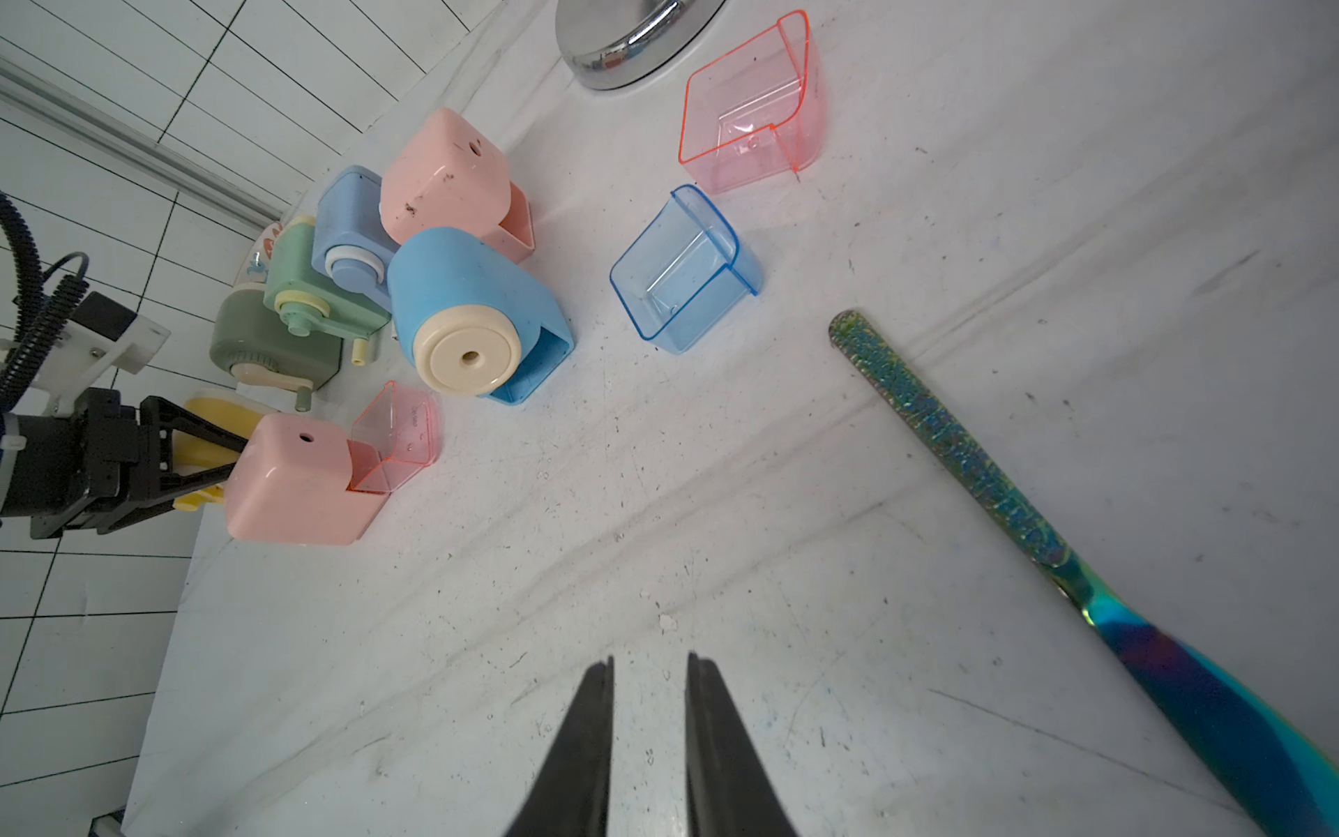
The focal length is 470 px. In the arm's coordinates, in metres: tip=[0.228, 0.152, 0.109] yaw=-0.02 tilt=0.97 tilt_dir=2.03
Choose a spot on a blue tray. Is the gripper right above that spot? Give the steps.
Blue tray: pixel (681, 275)
Going straight down, the gripper lands at: (801, 652)
Gap right in the image ≈ -0.044 m
Gap up in the image ≈ 0.165 m
Image right, in the arm's axes = (cos(yaw), sin(yaw)) = (cos(-0.02), sin(-0.02)) = (1.000, -0.020)
Image up, in the arm's axes = (-sin(yaw), cos(yaw)) = (0.020, 1.000)
Move = gap right × image right + gap up × image up = -0.044 × (1.000, -0.020) + 0.165 × (0.020, 1.000) = (-0.041, 0.166) m
Target = tip + move = (0.228, 0.152) + (-0.041, 0.166) = (0.187, 0.318) m
Distance to move = √((-0.041)² + 0.166²) = 0.171 m
Lined up (within 0.02 m)? 0.171 ≥ 0.02, so no
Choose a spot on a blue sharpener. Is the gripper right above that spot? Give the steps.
Blue sharpener: pixel (469, 319)
Going straight down, the gripper lands at: (801, 652)
Gap right in the image ≈ -0.113 m
Gap up in the image ≈ 0.126 m
Image right, in the arm's axes = (cos(yaw), sin(yaw)) = (cos(-0.02), sin(-0.02)) = (1.000, -0.020)
Image up, in the arm's axes = (-sin(yaw), cos(yaw)) = (0.020, 1.000)
Move = gap right × image right + gap up × image up = -0.113 × (1.000, -0.020) + 0.126 × (0.020, 1.000) = (-0.110, 0.128) m
Target = tip + move = (0.228, 0.152) + (-0.110, 0.128) = (0.118, 0.280) m
Distance to move = √((-0.110)² + 0.128²) = 0.169 m
Lined up (within 0.02 m)? 0.169 ≥ 0.02, so no
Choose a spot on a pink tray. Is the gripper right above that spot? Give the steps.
Pink tray: pixel (753, 107)
Going straight down, the gripper lands at: (801, 652)
Gap right in the image ≈ 0.002 m
Gap up in the image ≈ 0.244 m
Image right, in the arm's axes = (cos(yaw), sin(yaw)) = (cos(-0.02), sin(-0.02)) = (1.000, -0.020)
Image up, in the arm's axes = (-sin(yaw), cos(yaw)) = (0.020, 1.000)
Move = gap right × image right + gap up × image up = 0.002 × (1.000, -0.020) + 0.244 × (0.020, 1.000) = (0.007, 0.244) m
Target = tip + move = (0.228, 0.152) + (0.007, 0.244) = (0.235, 0.396) m
Distance to move = √(0.007² + 0.244²) = 0.244 m
Lined up (within 0.02 m)? 0.244 ≥ 0.02, so no
